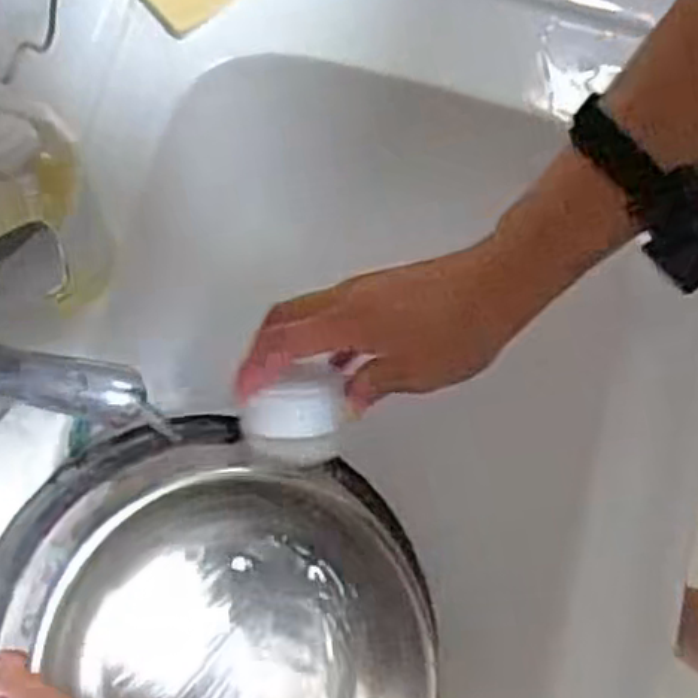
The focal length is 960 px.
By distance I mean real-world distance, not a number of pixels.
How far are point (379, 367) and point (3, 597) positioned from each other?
9.72 inches

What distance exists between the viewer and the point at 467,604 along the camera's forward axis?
1.924ft

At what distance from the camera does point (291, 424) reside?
0.577 metres

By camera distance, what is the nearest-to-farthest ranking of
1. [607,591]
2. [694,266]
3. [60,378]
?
1. [60,378]
2. [694,266]
3. [607,591]

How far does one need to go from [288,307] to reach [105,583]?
0.182 m

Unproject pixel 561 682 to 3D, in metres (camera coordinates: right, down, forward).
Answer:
(0.116, 0.185, 0.571)

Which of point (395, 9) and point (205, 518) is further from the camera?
point (395, 9)

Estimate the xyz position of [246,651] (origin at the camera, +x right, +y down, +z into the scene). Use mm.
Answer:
(-60, 174, 567)

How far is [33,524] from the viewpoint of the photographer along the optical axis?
0.541 m

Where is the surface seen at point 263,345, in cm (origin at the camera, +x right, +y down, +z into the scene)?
(-4.8, -0.2, 53.5)

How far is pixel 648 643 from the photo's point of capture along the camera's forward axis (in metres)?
0.571

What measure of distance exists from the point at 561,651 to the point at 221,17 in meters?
0.439

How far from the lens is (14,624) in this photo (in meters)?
0.526

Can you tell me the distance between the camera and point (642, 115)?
0.469m

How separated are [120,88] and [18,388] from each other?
0.849 ft

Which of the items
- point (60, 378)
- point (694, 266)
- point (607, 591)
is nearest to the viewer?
point (60, 378)

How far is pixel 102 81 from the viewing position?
23.80 inches

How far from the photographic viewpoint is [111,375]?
17.55 inches

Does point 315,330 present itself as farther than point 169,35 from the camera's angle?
No

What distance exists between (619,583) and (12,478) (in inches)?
13.95

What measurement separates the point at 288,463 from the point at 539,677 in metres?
0.187

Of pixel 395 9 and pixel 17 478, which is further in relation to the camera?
pixel 395 9

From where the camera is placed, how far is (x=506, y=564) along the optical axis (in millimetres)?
591
